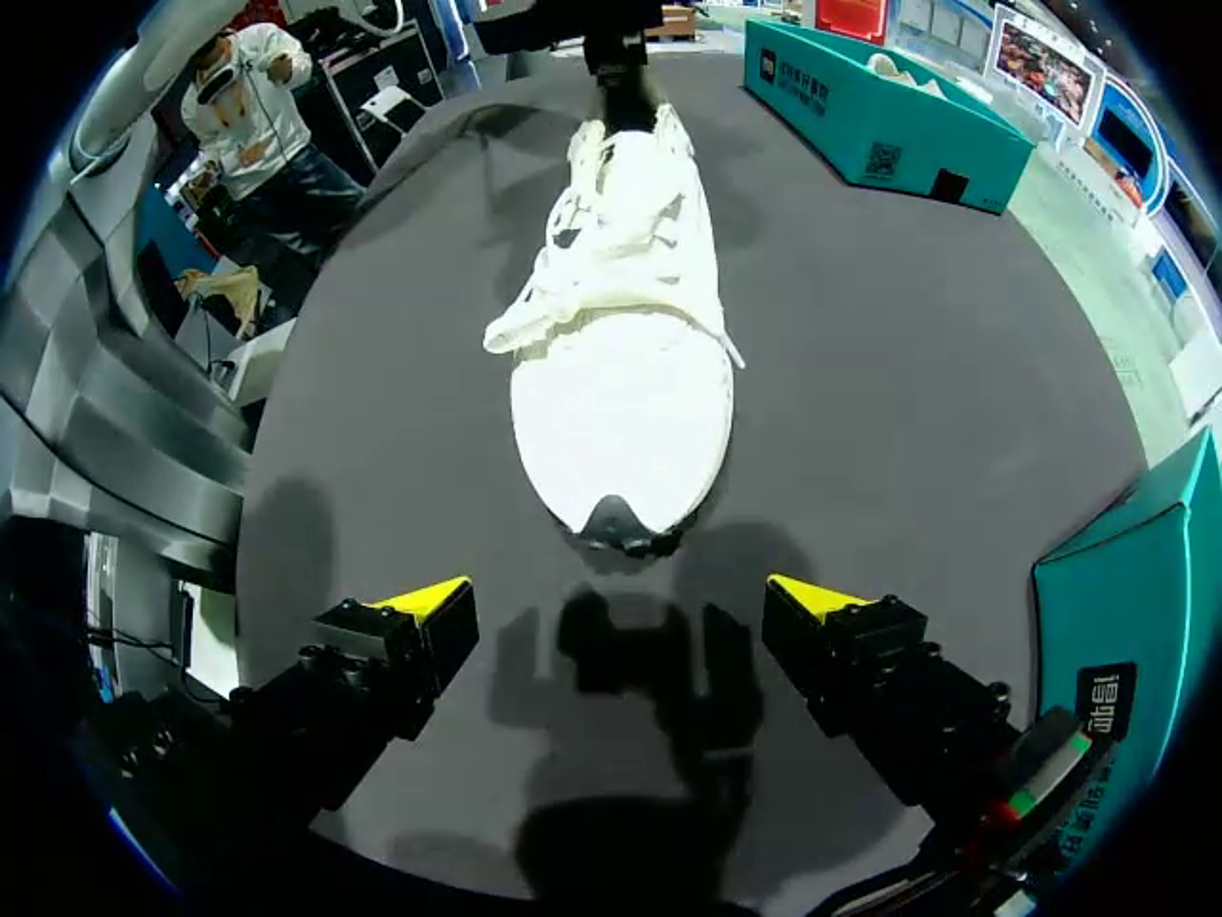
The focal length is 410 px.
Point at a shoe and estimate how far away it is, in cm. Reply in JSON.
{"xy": [613, 333], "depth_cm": 15.2}
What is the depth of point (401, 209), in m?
0.39
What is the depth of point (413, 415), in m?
0.26
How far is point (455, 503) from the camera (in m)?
0.23
